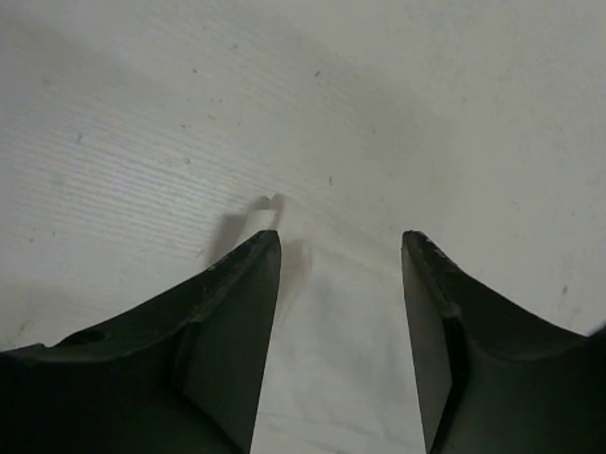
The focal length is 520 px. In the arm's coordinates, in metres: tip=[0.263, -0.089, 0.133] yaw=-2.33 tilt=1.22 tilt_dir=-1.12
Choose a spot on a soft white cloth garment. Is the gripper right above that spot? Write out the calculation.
Soft white cloth garment: at (339, 432)
Spot straight below the gripper: (163, 258)
Error right in the picture ≈ 0.111 m
Error up in the picture ≈ -0.096 m
Picture right, in the arm's axes = (cos(yaw), sin(yaw)) = (cos(-2.33), sin(-2.33)) = (-0.688, -0.725)
Picture up, in the arm's axes = (-sin(yaw), cos(yaw)) = (0.725, -0.688)
Move = error right · picture right + error up · picture up = 0.111 · (-0.688, -0.725) + (-0.096) · (0.725, -0.688) = (-0.146, -0.014) m
Goal = tip + move = (0.263, -0.089) + (-0.146, -0.014) = (0.117, -0.103) m
Distance to move = √((-0.146)² + (-0.014)²) = 0.147 m
Lined up (within 0.02 m)? 0.147 ≥ 0.02, so no
